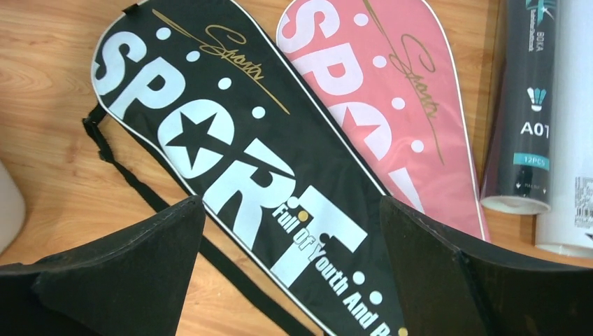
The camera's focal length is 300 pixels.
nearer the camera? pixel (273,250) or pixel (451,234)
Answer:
Between pixel (273,250) and pixel (451,234), the lens is nearest to pixel (451,234).
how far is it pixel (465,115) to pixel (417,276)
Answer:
Measured in 3D, the distance from pixel (465,115) to pixel (417,276) is 392 mm.
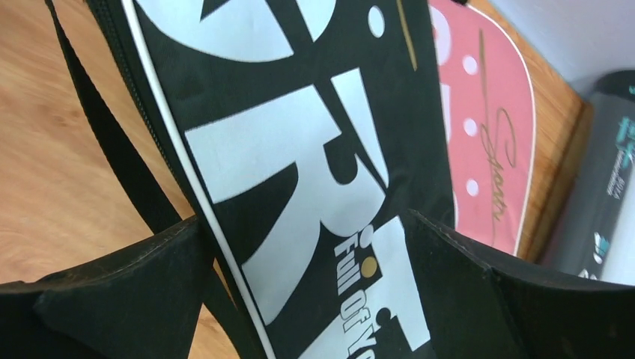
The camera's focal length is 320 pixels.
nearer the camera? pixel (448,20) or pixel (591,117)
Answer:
Between pixel (448,20) and pixel (591,117), the lens is nearest to pixel (448,20).
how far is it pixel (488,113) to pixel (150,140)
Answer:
Measured in 3D, the distance from pixel (488,113) to pixel (150,140) is 349 mm.
